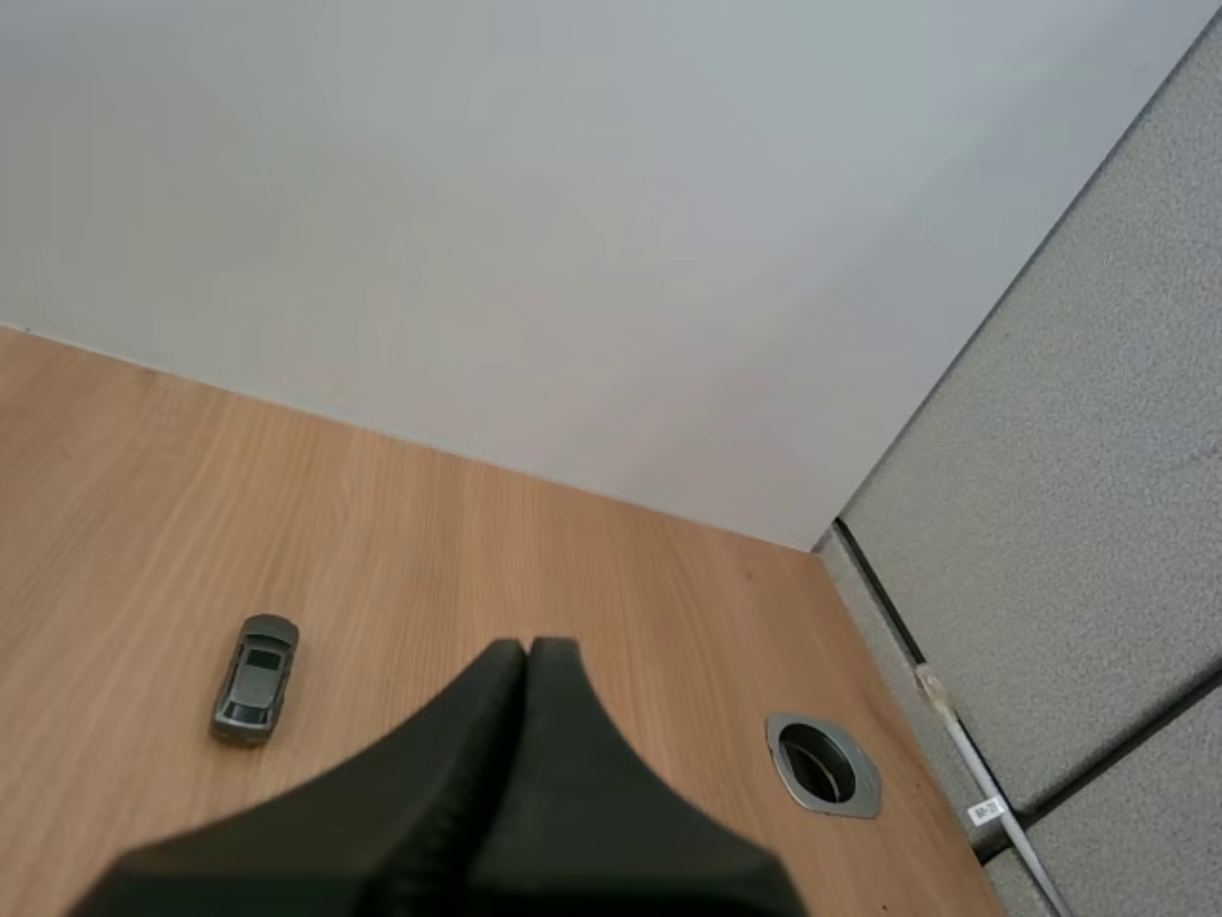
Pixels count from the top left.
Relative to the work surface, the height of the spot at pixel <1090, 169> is 36.2 centimeters.
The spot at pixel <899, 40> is 36.6 centimeters above the work surface.
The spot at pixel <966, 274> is 26.9 centimeters above the work surface.
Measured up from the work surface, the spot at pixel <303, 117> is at 19.0 centimeters.
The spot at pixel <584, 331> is 12.7 centimeters above the work surface.
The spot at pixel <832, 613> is 0.0 centimeters above the work surface.
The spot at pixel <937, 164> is 32.0 centimeters above the work surface.
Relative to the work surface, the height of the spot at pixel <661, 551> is 0.0 centimeters.
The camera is 31.6 centimeters above the work surface.
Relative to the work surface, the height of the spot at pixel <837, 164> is 29.2 centimeters.
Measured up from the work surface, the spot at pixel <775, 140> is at 28.8 centimeters.
